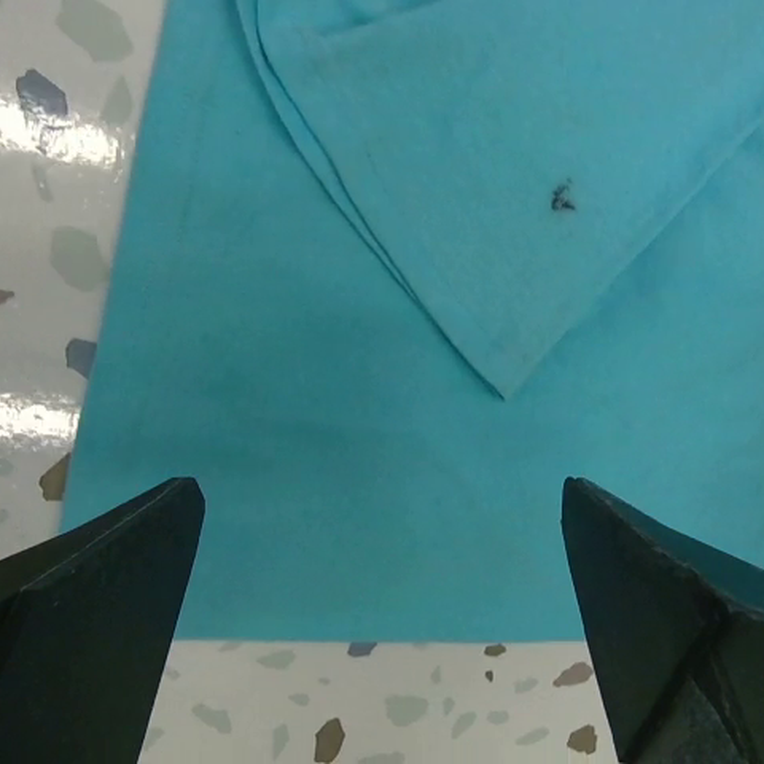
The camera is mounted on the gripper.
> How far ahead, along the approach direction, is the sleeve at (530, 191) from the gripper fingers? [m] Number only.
0.127
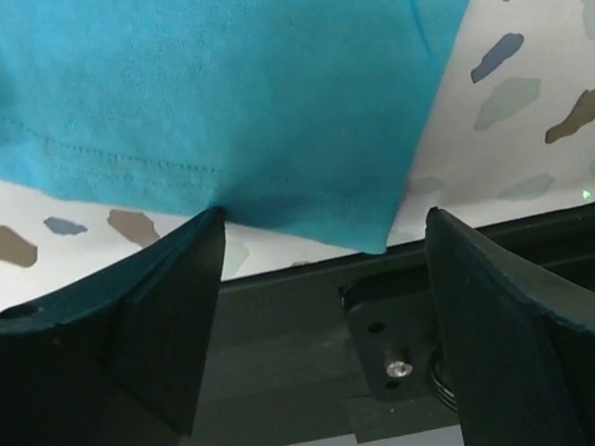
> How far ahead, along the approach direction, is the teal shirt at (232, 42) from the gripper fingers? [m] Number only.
0.017
